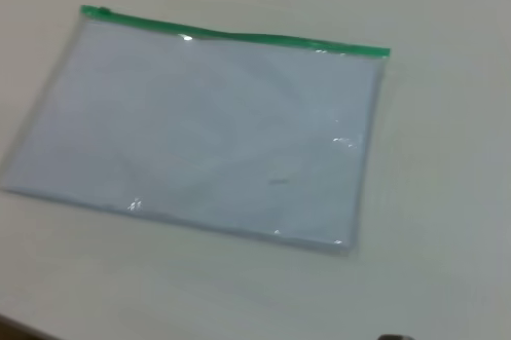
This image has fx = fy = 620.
**Question:** Please check if the bag at 196,129's width goes beyond 0.1 meters.
a: No b: Yes
**Answer:** b

**Question:** Give me the range from the camera to the bag at 196,129.
a: 0.23 meters b: 0.14 meters c: 0.37 meters d: 0.59 meters
**Answer:** d

